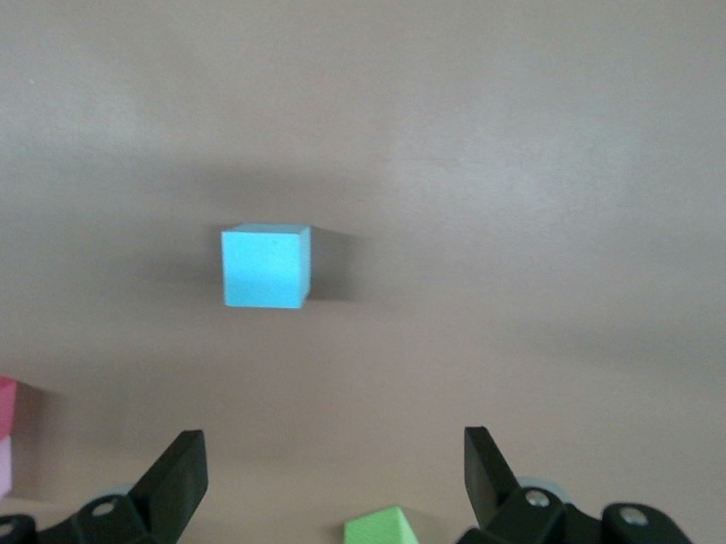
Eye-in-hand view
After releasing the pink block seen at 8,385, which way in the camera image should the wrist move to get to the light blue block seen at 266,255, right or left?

right

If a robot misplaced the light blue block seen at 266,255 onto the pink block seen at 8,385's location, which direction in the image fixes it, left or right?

right

